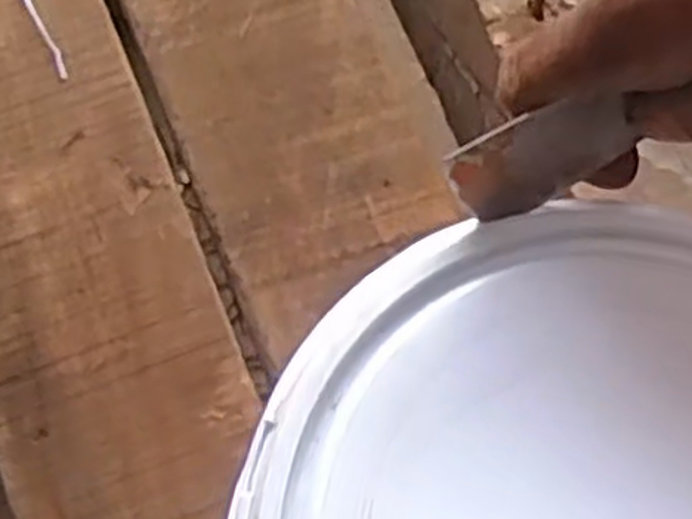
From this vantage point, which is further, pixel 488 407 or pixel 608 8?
pixel 488 407

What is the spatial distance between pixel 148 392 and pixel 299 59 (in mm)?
182

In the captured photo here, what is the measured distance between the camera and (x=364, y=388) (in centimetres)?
23.8

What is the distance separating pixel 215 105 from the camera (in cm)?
49.2

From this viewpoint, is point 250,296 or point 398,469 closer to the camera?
point 398,469

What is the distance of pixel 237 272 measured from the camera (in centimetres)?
45.6

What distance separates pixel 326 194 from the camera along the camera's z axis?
47.4cm

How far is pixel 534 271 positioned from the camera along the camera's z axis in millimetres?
253

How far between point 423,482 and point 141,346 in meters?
0.237

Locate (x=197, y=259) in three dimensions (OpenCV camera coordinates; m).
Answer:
(-0.067, 0.000, 0.455)

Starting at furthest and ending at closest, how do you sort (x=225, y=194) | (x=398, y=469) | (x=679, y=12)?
(x=225, y=194) > (x=398, y=469) > (x=679, y=12)

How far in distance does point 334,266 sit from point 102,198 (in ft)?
0.367

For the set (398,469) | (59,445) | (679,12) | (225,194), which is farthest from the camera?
(225,194)

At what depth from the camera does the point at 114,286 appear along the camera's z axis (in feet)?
1.485

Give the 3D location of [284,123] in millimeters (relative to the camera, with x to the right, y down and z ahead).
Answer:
(-30, -66, 491)

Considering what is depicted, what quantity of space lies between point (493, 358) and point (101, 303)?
0.251 metres

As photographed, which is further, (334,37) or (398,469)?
(334,37)

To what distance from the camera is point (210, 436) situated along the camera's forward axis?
1.403 feet

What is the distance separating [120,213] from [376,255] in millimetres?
119

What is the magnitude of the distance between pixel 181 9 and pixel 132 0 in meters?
0.025

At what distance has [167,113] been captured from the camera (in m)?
0.489

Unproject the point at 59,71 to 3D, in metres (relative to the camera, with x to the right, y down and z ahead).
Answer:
(-0.137, -0.089, 0.490)

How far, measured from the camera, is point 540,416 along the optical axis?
0.787 feet
